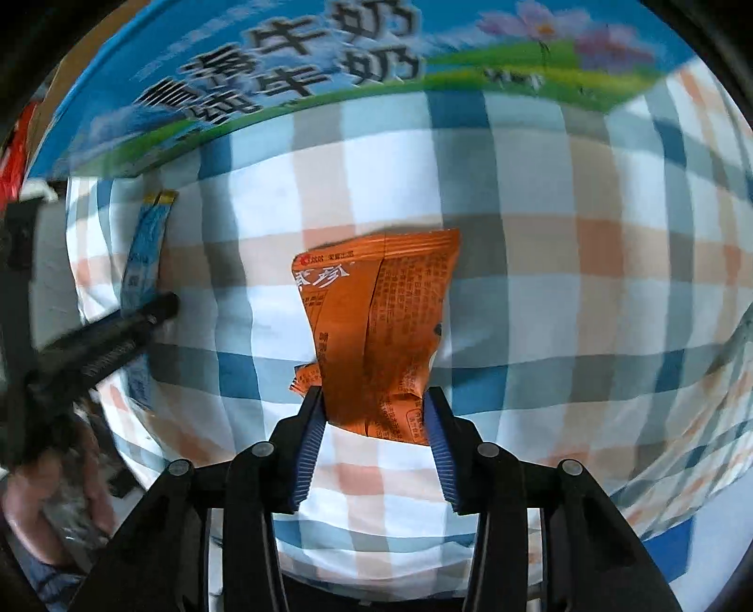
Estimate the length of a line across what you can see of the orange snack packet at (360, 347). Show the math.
Physical size ≈ 8.6 cm
Opposite edges: (347, 430), (379, 233)
Size in pixels = √((379 - 347)² + (430 - 233)²) = 200 px
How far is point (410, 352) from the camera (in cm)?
11.1
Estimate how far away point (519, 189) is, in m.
0.113
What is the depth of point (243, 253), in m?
0.150
